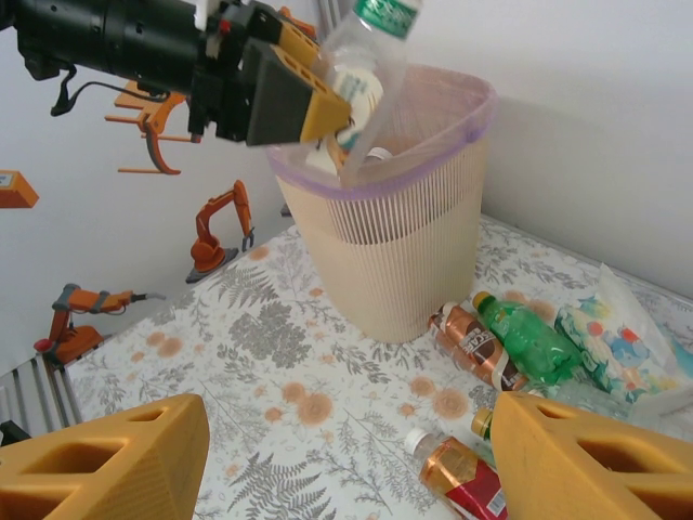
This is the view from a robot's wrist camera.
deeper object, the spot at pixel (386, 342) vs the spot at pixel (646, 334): The spot at pixel (386, 342).
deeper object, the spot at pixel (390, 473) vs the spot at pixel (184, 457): The spot at pixel (390, 473).
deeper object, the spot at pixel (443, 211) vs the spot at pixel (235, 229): The spot at pixel (235, 229).
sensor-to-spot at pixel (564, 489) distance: 6.5 cm.
